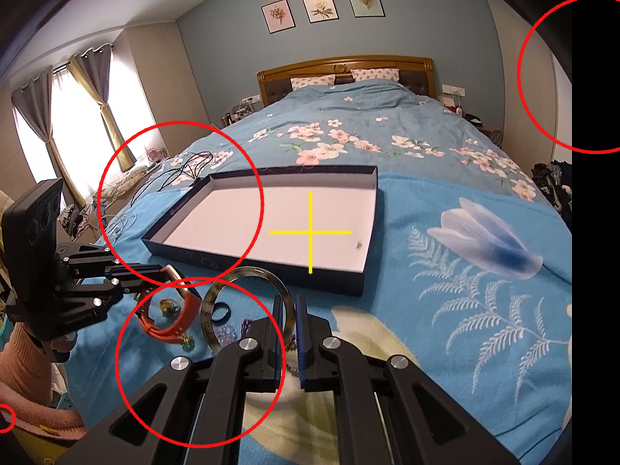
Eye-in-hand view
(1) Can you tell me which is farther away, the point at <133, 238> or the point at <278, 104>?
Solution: point at <278, 104>
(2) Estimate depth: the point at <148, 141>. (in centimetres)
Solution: 207.2
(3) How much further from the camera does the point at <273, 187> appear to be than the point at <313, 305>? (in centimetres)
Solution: 16.4
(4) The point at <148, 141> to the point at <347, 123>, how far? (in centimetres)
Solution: 245.7
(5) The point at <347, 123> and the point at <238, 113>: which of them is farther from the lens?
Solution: point at <238, 113>
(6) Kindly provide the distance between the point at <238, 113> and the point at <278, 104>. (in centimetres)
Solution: 95.2
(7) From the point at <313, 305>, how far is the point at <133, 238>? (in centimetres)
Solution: 35.3
